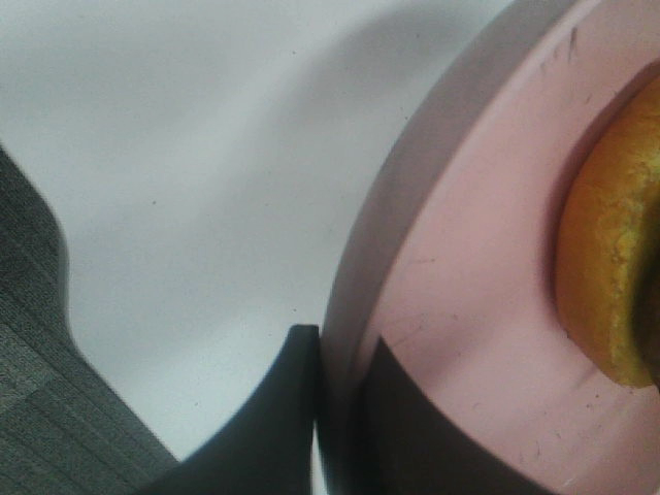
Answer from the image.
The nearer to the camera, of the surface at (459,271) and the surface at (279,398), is the surface at (279,398).
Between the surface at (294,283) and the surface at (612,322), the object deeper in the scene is the surface at (294,283).
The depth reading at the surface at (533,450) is 157 millimetres.
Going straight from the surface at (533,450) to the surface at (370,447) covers 104 millimetres.
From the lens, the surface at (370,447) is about 76 millimetres away.
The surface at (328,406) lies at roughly 94 millimetres from the camera.
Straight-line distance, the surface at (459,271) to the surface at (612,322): 44 millimetres.
